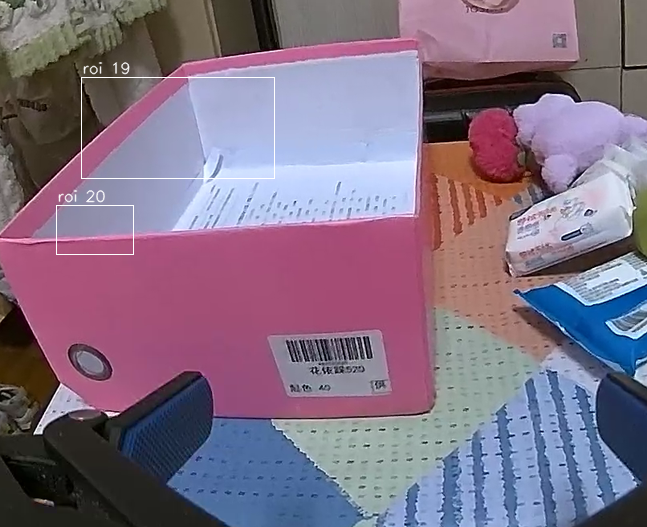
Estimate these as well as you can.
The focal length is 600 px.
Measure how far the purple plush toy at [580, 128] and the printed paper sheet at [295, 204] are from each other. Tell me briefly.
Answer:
Straight line: 228 mm.
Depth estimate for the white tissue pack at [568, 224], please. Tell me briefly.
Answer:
329 mm or so.
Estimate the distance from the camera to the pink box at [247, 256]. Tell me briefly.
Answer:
I'd estimate 239 mm.
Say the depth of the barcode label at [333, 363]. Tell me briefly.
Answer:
Depth: 267 mm.
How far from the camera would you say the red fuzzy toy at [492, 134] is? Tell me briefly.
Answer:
About 453 mm.
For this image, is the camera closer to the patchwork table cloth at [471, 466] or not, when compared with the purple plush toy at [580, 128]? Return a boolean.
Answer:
True
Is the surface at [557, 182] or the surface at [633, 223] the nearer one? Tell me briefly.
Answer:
The surface at [633, 223], by the look of it.
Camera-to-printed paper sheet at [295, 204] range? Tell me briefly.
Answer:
It's roughly 478 mm from the lens.
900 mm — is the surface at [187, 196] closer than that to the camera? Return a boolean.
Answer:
True
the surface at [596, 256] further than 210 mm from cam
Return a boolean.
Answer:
True
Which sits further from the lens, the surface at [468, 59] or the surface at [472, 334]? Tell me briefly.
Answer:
The surface at [468, 59] lies farther out.
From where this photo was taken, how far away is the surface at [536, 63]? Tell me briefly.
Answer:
963 mm from the camera.
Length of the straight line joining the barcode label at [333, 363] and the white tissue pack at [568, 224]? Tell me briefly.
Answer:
Roughly 166 mm in a straight line.
